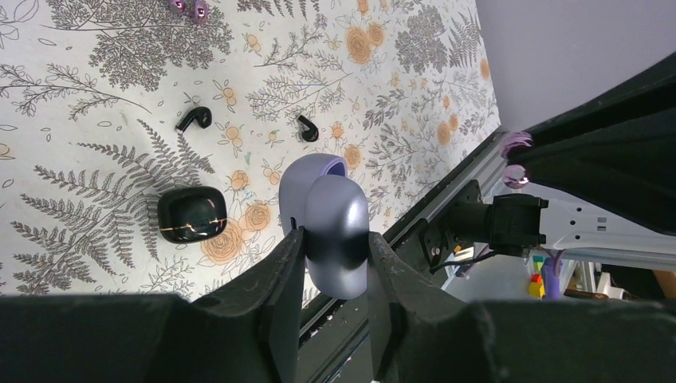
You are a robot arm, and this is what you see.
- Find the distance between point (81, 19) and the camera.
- Roughly 24.0 centimeters.
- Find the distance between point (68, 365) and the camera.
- Roughly 3.0 centimeters.
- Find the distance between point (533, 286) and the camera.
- Roughly 84.1 centimeters.
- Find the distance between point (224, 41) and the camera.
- Roughly 31.1 centimeters.
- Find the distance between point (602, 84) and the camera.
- Roughly 61.3 centimeters.
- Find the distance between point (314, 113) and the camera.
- Roughly 38.3 centimeters.
